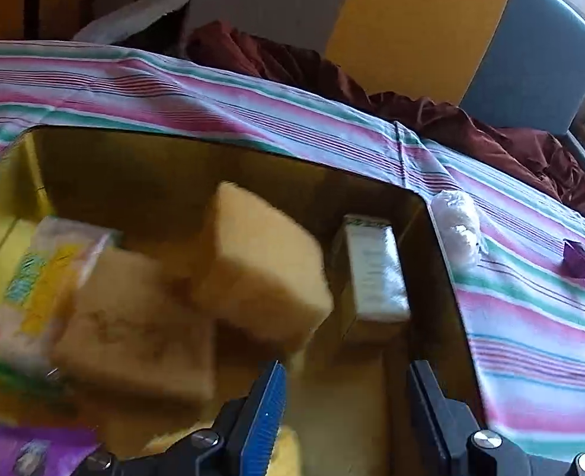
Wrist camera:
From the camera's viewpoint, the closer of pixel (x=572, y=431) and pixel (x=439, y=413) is pixel (x=439, y=413).
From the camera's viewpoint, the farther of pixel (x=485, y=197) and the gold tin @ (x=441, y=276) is pixel (x=485, y=197).
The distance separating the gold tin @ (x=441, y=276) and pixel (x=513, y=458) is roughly 12.9 cm.
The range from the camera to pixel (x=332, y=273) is 22.9 cm.
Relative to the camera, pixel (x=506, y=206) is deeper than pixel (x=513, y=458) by 30.8 cm.
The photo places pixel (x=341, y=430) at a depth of 16.4 cm.
